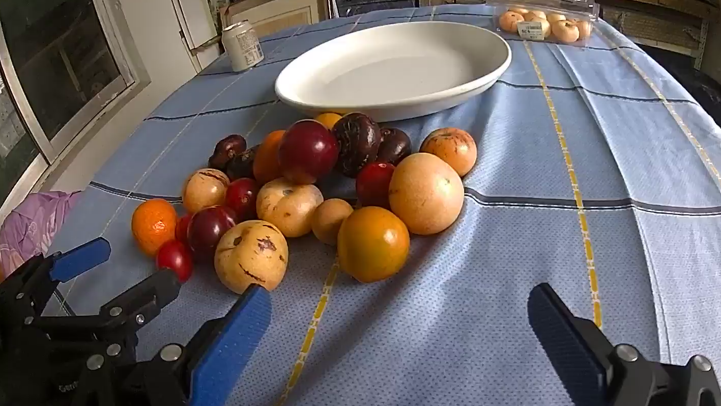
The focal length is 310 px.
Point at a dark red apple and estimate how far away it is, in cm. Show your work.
Position in the image: (308, 147)
Edges: (290, 180), (323, 126)
Apparent span = √((323 − 290)² + (180 − 126)²) = 63 px
True span ≈ 3.9 cm
Distance from the camera = focal length × true span ÷ apparent span = 310 × 3.9 ÷ 63 = 19.2 cm
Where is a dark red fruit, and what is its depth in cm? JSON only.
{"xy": [172, 255], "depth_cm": 17.2}
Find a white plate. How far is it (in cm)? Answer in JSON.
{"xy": [401, 69], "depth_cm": 34.7}
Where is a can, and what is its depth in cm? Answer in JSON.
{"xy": [240, 39], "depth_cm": 45.2}
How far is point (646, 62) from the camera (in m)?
0.32
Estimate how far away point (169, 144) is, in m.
0.35
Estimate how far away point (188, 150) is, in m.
0.32
